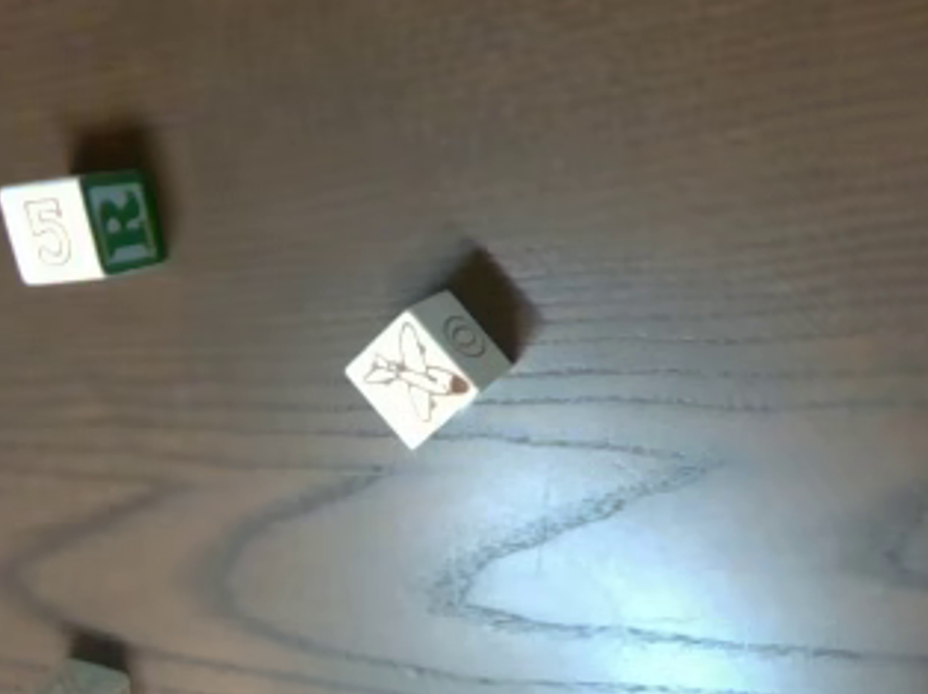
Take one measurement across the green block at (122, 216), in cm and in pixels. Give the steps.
True size ≈ 2.9 cm
Endpoints: (114, 172), (133, 268)
Size in pixels = √((133 − 114)² + (268 − 172)²) = 98 px
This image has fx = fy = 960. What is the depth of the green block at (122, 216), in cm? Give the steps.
Distance = focal length × true size ÷ size in pixels = 960 × 2.9 ÷ 98 = 28.4 cm
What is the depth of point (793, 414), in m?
0.27
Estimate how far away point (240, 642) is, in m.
0.36
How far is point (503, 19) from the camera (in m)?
0.26
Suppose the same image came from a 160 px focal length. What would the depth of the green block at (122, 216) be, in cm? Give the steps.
Distance = focal length × true size ÷ size in pixels = 160 × 2.9 ÷ 98 = 4.7 cm
